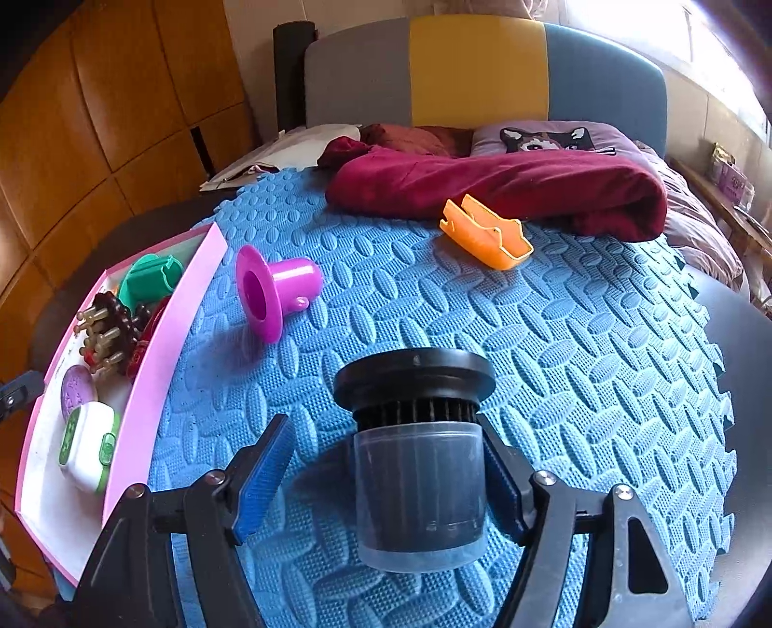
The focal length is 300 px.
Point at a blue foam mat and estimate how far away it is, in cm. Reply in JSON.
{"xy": [579, 363], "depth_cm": 13.5}
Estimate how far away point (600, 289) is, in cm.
16.5
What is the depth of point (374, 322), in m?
0.17
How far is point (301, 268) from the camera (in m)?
0.16
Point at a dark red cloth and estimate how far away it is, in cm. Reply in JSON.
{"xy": [507, 189], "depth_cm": 19.6}
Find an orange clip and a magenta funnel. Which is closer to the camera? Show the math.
Orange clip: pixel (488, 237), depth ≈ 16.9 cm
Magenta funnel: pixel (275, 290), depth ≈ 13.6 cm
Compare the depths: 13.6 < 16.9
Closer: magenta funnel
